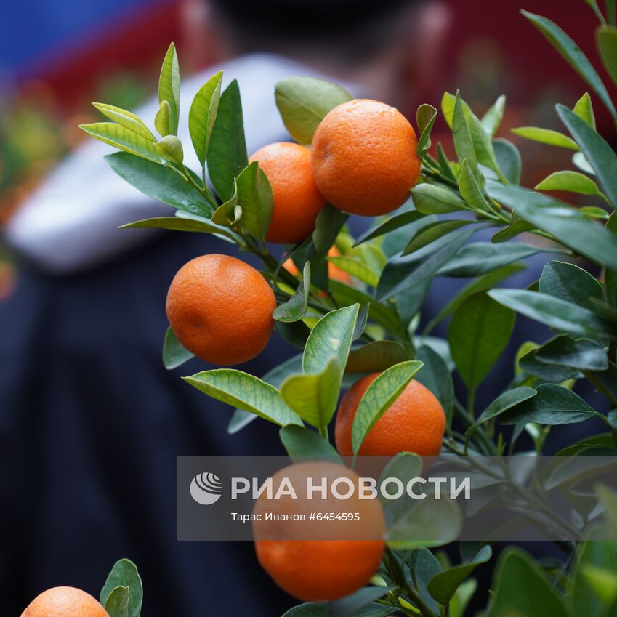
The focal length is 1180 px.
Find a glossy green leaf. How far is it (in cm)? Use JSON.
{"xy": [554, 312], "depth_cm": 37.2}
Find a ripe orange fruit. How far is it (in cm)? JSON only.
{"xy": [319, 541], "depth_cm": 36.9}
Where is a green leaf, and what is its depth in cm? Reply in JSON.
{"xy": [568, 228], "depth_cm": 35.3}
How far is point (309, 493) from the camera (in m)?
0.37
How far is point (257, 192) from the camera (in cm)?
41.6
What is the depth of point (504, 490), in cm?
46.1
